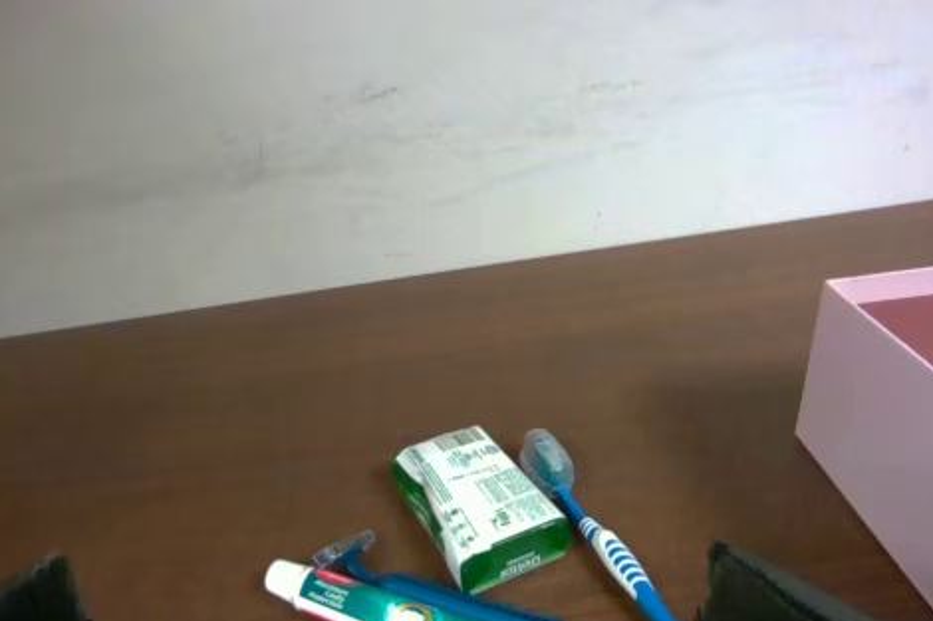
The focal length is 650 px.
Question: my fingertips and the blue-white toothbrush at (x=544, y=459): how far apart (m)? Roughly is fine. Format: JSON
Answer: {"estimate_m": 0.26}

